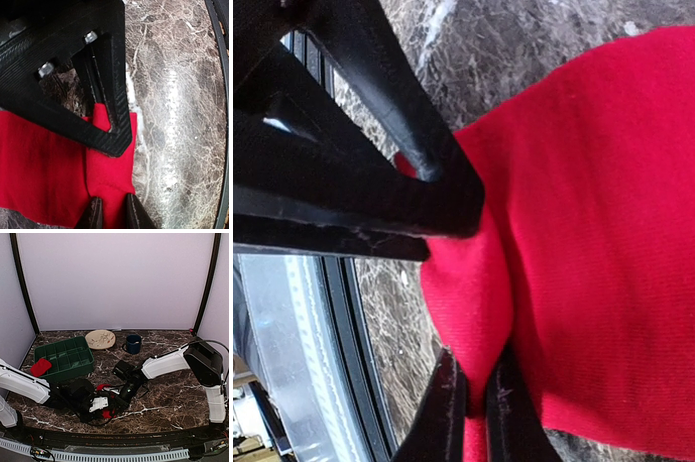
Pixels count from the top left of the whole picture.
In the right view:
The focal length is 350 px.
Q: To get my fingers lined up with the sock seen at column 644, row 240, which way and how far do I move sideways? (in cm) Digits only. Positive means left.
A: -2.7
